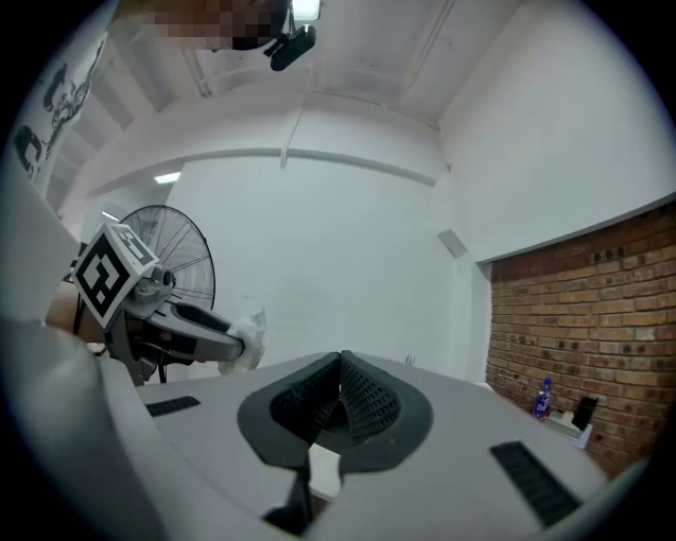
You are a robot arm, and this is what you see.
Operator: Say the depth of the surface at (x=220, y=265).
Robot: 1013 millimetres, roughly.
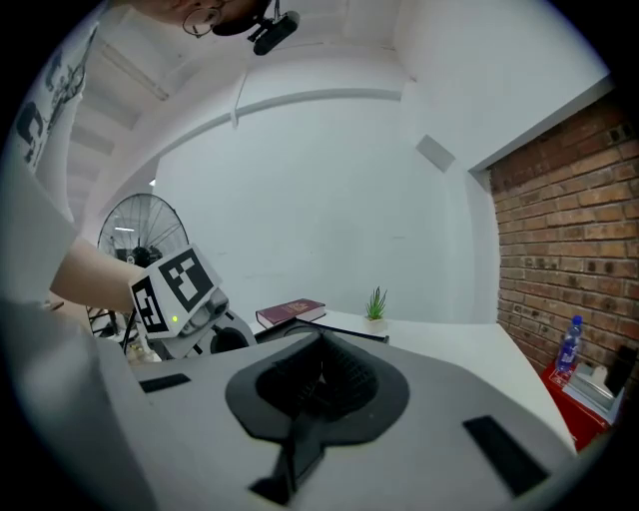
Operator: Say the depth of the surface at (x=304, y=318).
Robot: 549 millimetres, roughly.
